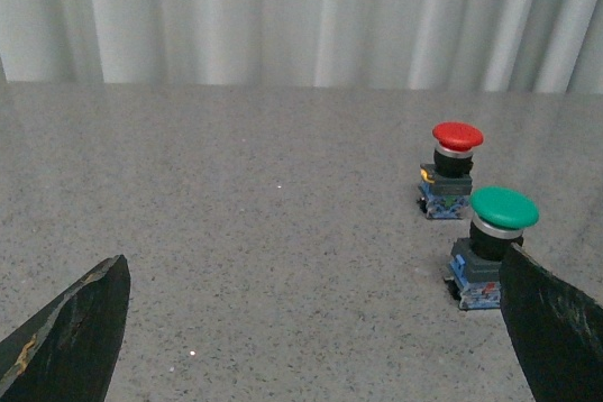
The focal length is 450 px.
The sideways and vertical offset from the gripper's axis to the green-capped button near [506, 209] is 0.127 m to the right and 0.078 m down.
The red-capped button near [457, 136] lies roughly 0.281 m from the fingertips.
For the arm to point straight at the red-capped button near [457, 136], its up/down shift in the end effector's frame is 0.081 m down.
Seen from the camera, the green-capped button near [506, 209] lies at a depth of 0.252 m.
